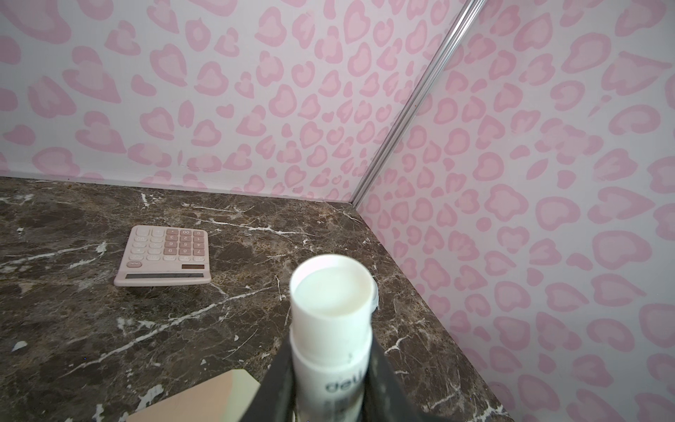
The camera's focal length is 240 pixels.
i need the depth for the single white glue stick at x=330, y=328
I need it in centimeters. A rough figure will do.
Approximately 6 centimeters.

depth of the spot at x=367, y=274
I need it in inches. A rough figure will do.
3 inches.

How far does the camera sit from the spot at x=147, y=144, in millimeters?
491 millimeters.

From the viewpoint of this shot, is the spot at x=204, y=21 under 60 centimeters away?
Yep

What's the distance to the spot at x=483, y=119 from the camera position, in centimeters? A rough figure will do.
63 centimeters from the camera.

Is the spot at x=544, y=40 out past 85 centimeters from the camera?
Nope

